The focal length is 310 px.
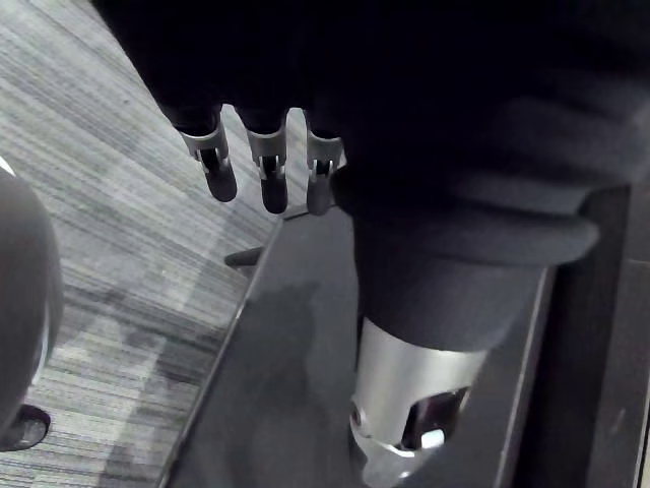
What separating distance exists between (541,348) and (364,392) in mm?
130

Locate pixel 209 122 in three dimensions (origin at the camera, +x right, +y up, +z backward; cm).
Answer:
(-4.4, 4.6, -10.8)

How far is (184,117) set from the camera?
9.7cm

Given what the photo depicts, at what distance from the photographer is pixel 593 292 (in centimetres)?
15.6

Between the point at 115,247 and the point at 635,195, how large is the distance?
2.084ft

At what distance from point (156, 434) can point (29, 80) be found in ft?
2.01

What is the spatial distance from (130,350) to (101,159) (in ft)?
1.06

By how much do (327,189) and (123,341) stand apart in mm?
535

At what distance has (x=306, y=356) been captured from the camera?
31.2 cm

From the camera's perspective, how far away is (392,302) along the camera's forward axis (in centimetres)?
6.3

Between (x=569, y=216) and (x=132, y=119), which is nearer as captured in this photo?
(x=569, y=216)

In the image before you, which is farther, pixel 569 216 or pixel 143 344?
pixel 143 344

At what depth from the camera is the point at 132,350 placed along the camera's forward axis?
523mm

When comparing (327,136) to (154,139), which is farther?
(154,139)

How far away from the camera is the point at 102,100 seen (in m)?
0.51

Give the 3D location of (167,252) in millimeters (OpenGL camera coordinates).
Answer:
(-305, 1, -560)

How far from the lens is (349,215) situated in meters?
0.06

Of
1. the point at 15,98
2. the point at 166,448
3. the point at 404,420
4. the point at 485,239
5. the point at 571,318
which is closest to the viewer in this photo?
the point at 485,239

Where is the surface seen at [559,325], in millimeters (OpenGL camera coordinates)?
(119, -38, -161)

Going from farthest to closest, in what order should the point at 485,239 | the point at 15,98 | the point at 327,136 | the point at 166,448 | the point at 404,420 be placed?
the point at 166,448 → the point at 15,98 → the point at 327,136 → the point at 404,420 → the point at 485,239

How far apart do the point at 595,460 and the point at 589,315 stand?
6.4cm

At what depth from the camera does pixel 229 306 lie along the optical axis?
62.9cm

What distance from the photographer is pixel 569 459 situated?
0.13m
